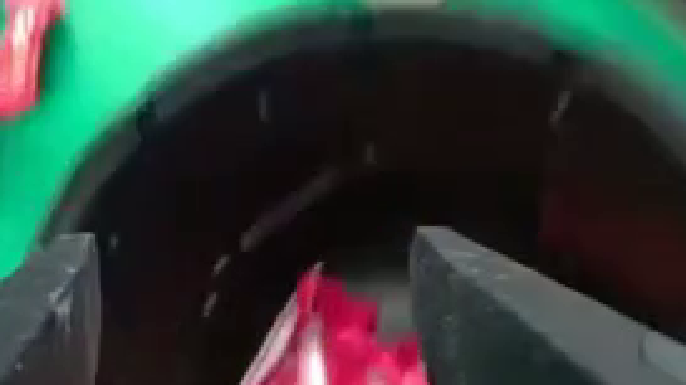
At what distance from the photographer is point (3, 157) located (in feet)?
1.343

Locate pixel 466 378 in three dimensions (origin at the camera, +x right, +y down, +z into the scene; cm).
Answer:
(1.3, 2.0, 9.5)

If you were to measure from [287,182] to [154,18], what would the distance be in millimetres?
202

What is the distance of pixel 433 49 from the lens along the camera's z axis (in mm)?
249

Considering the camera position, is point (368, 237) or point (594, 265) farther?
point (368, 237)

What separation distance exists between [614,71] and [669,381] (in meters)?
0.166

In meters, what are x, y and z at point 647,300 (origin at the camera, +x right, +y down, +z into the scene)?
(0.085, 0.030, 0.261)

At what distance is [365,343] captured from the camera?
11.37 inches

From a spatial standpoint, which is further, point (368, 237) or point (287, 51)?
point (368, 237)

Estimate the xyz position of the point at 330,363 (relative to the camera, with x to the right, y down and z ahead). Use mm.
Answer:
(-6, 57, 281)

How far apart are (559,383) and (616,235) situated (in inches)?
7.52

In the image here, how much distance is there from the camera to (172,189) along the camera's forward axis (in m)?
0.253

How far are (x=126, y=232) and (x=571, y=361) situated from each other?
0.606ft

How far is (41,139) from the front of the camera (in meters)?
0.411

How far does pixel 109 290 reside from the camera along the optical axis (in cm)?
23.3

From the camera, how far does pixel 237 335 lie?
30.1cm

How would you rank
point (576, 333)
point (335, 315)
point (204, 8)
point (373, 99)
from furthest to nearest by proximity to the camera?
point (204, 8) > point (335, 315) > point (373, 99) > point (576, 333)

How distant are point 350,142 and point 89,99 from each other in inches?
7.81

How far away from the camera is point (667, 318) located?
0.252 meters

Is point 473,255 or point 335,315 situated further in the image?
point 335,315

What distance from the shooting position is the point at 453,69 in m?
0.253

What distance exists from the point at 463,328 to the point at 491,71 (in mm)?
164

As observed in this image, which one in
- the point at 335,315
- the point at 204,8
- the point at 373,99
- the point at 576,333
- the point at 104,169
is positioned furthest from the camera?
the point at 204,8
